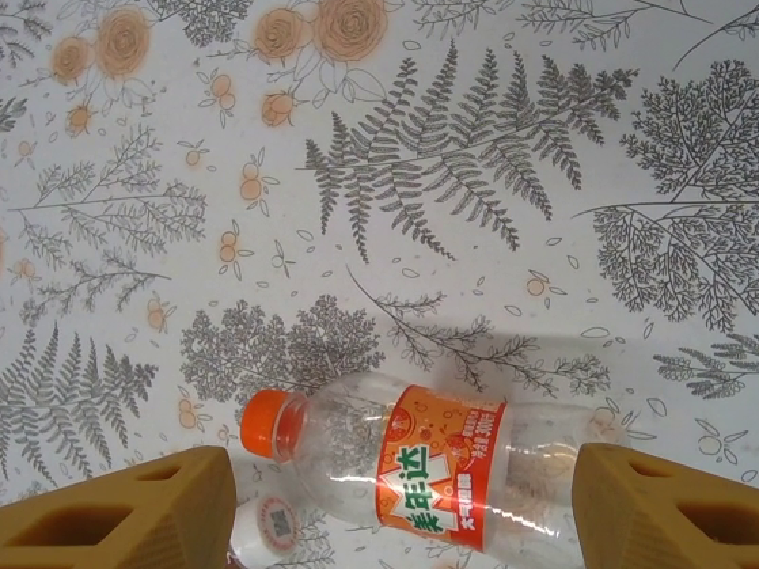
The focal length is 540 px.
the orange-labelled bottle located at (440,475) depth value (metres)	0.191
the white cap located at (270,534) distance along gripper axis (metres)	0.094
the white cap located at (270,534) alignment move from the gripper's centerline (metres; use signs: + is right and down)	[-0.059, 0.137]
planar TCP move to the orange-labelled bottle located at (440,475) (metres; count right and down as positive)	[0.014, 0.076]
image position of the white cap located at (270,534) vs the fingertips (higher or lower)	lower
